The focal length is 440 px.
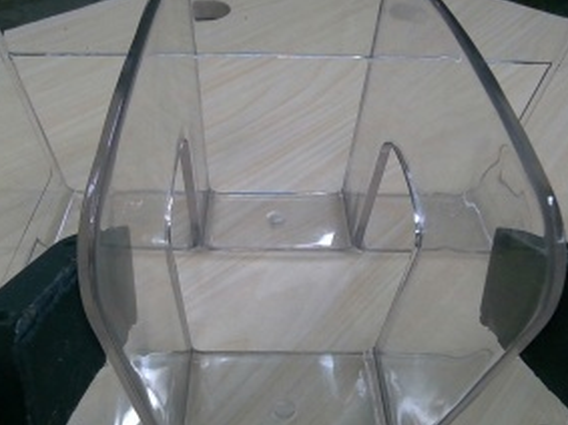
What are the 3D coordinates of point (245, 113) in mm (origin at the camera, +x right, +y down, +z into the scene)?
(-27, -70, 307)

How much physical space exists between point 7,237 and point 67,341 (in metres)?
0.19

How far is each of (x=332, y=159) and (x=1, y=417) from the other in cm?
23.8

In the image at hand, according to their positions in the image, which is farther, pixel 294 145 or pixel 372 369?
pixel 294 145

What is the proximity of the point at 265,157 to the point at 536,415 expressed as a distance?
7.49 inches

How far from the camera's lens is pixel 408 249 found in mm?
229

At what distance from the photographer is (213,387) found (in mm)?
176

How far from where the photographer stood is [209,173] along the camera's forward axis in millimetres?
263

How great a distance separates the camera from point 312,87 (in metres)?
0.33

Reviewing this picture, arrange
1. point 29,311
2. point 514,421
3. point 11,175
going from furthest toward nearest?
point 11,175
point 514,421
point 29,311

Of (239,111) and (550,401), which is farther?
(239,111)

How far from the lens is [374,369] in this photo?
18.4 cm

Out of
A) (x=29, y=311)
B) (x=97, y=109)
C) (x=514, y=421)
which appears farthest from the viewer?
(x=97, y=109)

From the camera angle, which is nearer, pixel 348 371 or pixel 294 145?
pixel 348 371

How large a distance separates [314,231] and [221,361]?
85 mm

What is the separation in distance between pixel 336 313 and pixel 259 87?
195 mm

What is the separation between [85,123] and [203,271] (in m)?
0.15

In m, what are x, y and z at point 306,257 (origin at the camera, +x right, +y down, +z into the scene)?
(0.011, 0.023, 0.223)

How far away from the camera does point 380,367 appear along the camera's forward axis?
18.2 cm

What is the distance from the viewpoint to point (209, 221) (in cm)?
23.7

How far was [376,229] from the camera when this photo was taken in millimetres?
238

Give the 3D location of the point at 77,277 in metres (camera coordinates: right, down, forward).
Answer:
(-0.035, 0.011, 0.072)

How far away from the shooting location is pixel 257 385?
178mm
